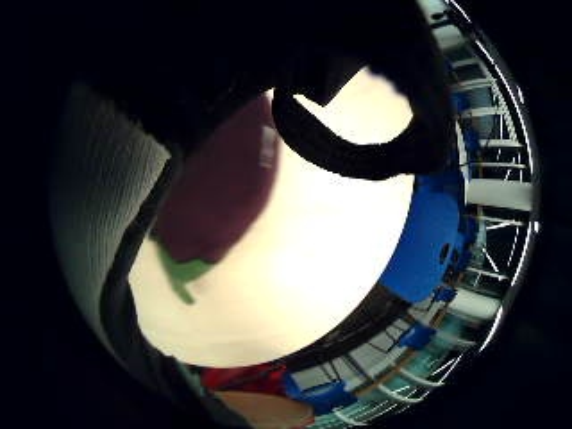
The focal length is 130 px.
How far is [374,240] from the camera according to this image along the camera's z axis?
0.200 metres

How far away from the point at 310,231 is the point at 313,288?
0.089 m

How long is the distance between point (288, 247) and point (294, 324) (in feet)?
0.482

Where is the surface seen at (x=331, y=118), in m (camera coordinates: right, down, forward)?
(0.049, -0.105, 0.140)

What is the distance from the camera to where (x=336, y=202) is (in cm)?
16.0

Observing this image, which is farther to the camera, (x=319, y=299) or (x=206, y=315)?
(x=319, y=299)

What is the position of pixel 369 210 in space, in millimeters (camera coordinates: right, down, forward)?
(117, 5, 183)

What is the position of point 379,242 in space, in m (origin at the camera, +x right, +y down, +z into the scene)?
(0.159, 0.064, 0.208)

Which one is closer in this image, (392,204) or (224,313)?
(224,313)

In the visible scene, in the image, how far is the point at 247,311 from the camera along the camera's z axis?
0.143 metres

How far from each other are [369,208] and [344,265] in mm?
93

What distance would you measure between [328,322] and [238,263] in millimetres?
216

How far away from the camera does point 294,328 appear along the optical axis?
0.174 meters

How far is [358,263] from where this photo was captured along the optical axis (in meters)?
0.194

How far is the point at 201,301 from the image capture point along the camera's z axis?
0.122 metres

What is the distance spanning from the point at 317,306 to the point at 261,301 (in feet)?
0.307

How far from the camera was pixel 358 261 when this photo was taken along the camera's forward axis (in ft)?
0.635

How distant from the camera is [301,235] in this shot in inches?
5.96

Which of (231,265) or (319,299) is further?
(319,299)

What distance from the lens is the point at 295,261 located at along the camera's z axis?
154 mm

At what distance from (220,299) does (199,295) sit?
0.088 ft
